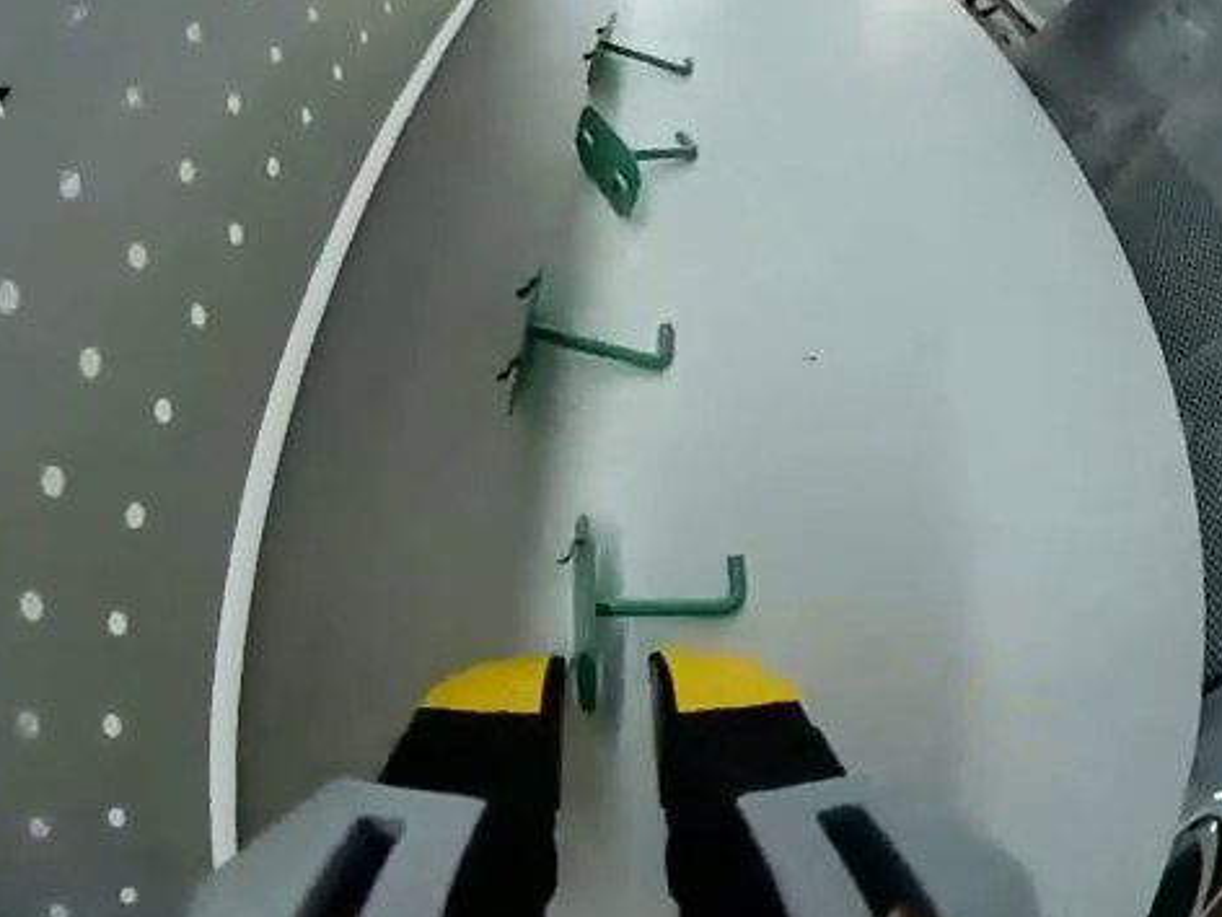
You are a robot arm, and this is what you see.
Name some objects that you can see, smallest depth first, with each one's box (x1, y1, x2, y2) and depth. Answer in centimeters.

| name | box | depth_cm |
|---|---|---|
| green metal hook | [559, 515, 748, 712] | 12.9 |
| green metal hook | [497, 269, 676, 414] | 15.8 |
| green metal hook | [575, 106, 699, 218] | 17.1 |

